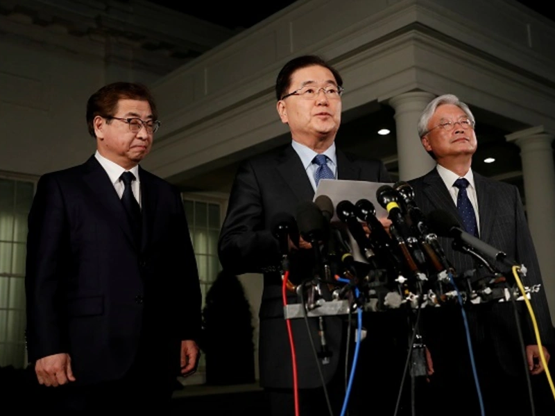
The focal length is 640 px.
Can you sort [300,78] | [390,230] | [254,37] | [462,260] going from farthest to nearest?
[254,37] > [462,260] > [300,78] > [390,230]

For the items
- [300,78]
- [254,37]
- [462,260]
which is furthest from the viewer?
[254,37]

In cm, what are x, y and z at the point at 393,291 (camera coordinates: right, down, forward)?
(25, 18, 140)

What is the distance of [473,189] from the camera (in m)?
2.58

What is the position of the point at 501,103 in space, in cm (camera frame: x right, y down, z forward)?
(250, -117, 720)

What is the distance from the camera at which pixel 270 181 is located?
1985 mm

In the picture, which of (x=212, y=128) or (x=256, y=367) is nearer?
(x=212, y=128)

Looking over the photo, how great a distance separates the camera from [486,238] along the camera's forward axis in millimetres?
2430

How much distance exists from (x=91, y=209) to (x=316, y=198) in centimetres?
99

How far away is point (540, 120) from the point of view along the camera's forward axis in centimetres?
767

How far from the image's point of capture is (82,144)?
396 inches

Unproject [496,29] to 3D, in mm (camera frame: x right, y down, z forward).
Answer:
(2475, -2020, 7275)

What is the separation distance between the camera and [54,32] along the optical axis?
396 inches

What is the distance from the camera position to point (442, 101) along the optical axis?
8.64ft

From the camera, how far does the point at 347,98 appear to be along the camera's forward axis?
7.09 m

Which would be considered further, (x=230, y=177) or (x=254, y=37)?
(x=230, y=177)

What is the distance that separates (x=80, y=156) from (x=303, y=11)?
443 cm

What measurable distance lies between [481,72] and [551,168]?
150 cm

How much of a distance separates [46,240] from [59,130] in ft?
27.2

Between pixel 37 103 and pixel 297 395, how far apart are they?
9.16 m

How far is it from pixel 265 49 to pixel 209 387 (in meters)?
5.10

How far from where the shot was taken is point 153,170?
1019 centimetres

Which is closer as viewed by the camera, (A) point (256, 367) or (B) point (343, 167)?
(B) point (343, 167)
